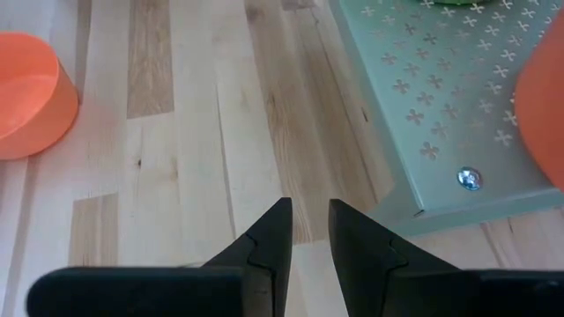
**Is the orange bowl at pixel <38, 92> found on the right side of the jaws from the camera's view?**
no

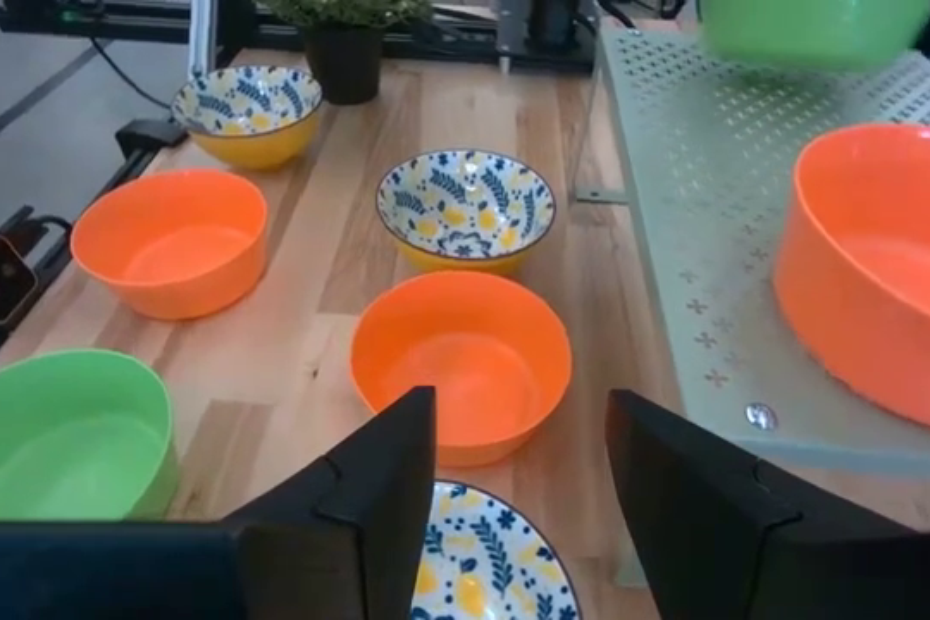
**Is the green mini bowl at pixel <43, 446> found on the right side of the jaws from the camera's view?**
no

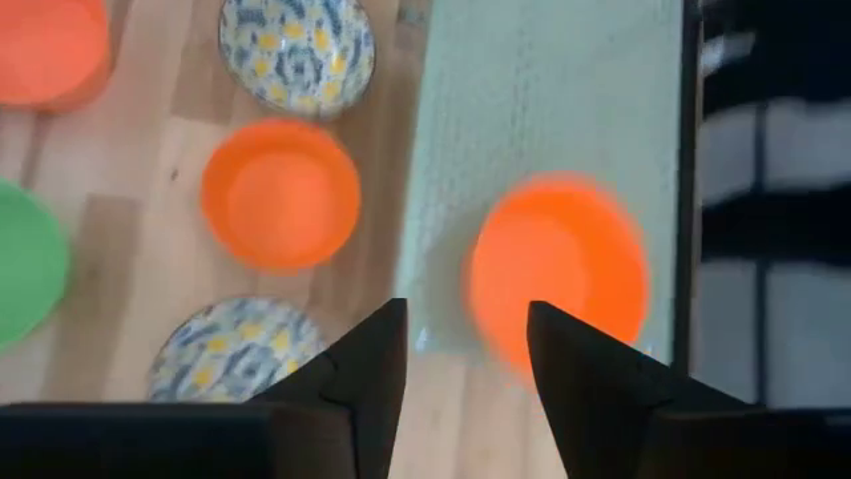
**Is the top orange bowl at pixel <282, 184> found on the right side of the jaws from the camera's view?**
no

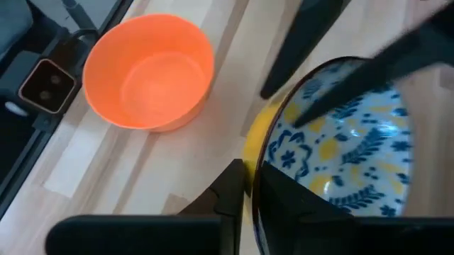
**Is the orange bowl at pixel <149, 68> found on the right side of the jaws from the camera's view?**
no

